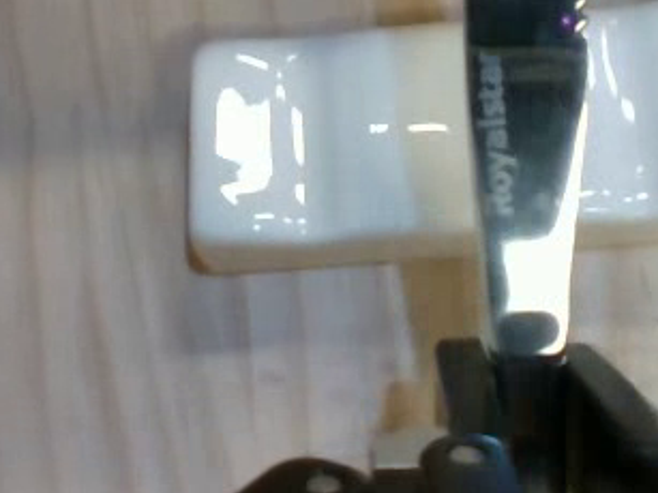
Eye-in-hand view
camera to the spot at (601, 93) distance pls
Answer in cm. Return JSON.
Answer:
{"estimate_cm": 23.6}
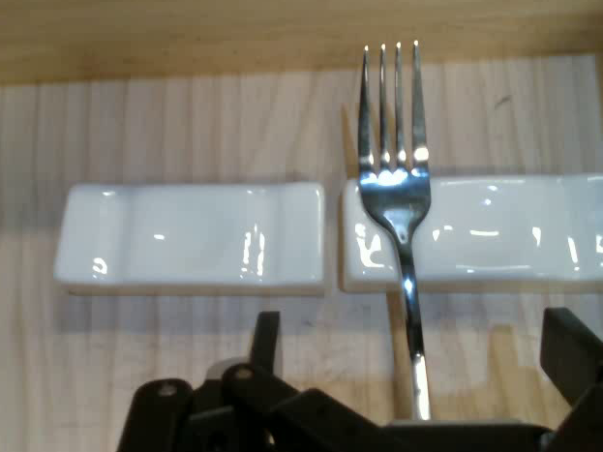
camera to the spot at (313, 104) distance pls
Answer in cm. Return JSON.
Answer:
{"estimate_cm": 25.3}
